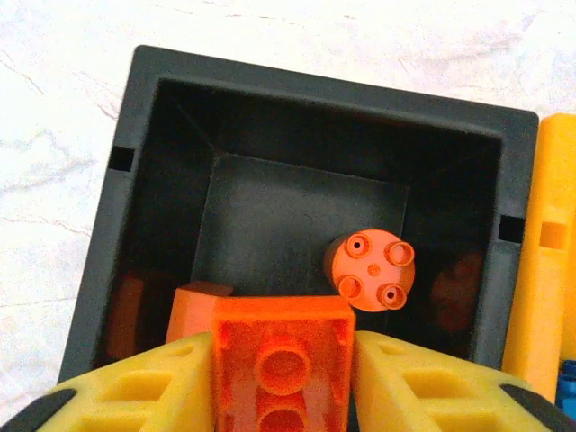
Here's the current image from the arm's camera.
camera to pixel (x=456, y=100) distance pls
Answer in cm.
around 10.1 cm

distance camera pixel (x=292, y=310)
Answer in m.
around 0.078 m

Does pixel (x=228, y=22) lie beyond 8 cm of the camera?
yes

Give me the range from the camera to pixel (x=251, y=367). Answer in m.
around 0.080 m

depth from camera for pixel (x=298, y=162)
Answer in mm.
around 172 mm

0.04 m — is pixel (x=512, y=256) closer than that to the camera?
no

